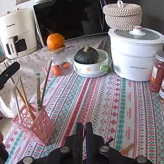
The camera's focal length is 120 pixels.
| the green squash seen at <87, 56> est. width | 10.1 centimetres |
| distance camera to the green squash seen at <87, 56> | 46.4 centimetres |
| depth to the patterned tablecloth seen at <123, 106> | 37.8 centimetres |
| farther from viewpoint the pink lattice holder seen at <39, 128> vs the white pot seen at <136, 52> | the white pot |
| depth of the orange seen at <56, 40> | 46.5 centimetres |
